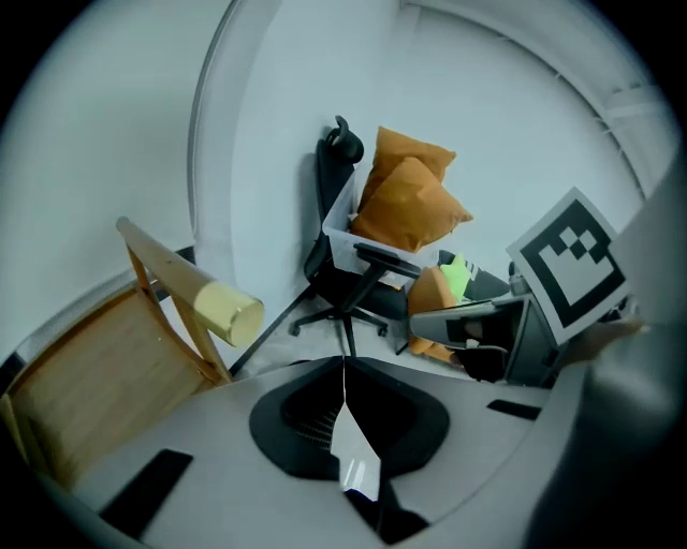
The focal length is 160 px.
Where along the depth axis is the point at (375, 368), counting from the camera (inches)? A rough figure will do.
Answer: 3 in
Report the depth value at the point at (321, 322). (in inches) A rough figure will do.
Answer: 44 in
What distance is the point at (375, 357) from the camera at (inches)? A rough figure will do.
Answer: 39 in
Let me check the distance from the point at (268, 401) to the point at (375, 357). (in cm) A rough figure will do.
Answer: 108 cm
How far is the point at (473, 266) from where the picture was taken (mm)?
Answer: 1165 mm
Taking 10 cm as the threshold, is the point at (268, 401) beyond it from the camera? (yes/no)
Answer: No
